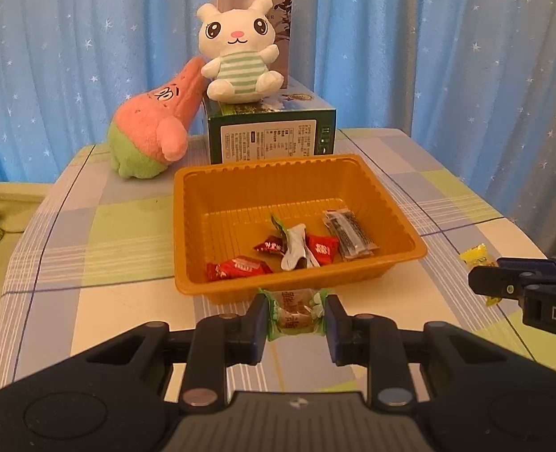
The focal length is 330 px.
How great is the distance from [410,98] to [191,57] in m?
0.57

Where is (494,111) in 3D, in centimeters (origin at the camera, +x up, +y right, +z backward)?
(33.0, 61.9, -77.4)

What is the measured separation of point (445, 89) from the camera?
0.81 m

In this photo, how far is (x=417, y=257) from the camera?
0.35m

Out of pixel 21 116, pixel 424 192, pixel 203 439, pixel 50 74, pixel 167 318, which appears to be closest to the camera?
pixel 203 439

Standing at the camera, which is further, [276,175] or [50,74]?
[50,74]

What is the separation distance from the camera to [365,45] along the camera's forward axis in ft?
2.48

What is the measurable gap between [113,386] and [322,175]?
18.13 inches

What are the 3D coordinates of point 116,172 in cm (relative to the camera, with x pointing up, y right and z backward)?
(10.2, -31.5, -58.8)

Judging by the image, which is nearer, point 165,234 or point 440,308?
point 440,308

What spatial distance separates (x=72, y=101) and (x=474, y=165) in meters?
1.24

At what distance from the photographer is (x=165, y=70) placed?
0.80 meters

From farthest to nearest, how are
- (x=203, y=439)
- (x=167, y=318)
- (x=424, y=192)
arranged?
(x=424, y=192)
(x=167, y=318)
(x=203, y=439)

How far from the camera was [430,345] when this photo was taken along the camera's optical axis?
0.08 m

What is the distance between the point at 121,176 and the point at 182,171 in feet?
0.64

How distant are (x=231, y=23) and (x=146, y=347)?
502mm

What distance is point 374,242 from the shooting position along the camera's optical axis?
1.442 ft

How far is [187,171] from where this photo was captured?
17.65 inches

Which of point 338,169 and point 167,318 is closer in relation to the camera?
point 167,318

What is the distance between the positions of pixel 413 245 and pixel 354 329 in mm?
297

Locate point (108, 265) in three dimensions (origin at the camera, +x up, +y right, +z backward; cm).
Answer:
(-5.3, -22.5, -40.0)

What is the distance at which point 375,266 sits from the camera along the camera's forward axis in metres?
0.34

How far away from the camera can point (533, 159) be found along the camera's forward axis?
88.5 centimetres
